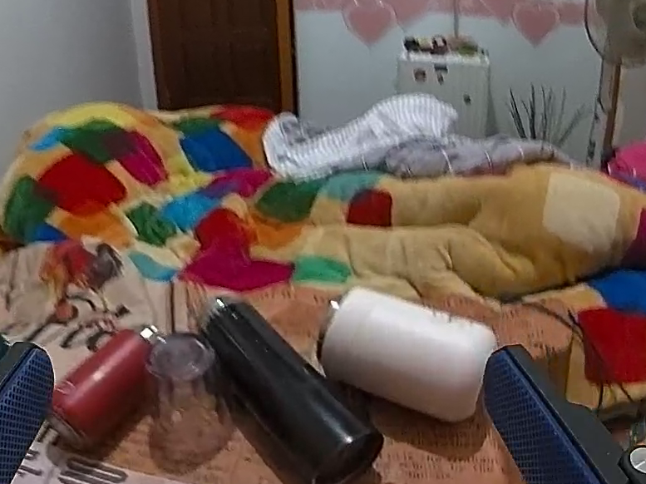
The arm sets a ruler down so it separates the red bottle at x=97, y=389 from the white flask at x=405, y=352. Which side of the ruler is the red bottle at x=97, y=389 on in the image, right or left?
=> Left.
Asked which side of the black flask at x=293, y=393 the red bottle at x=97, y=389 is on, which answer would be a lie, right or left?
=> Right.
